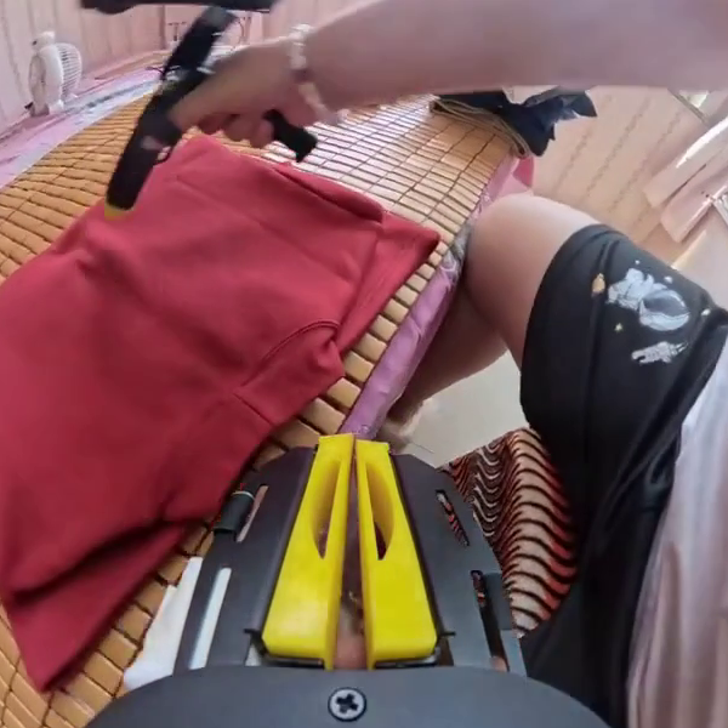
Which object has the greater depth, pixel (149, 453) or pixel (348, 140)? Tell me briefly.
Between pixel (149, 453) and pixel (348, 140), the one lying at greater depth is pixel (348, 140).
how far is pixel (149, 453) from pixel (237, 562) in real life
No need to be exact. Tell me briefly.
The segment joining pixel (237, 562) and pixel (149, 453) has a length of 18 centimeters.
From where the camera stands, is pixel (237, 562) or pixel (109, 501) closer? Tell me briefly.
Of pixel (237, 562) and pixel (109, 501), the camera is closer to pixel (237, 562).
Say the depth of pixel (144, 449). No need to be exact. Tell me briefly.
The range from the camera to pixel (144, 449) is 20 centimeters.
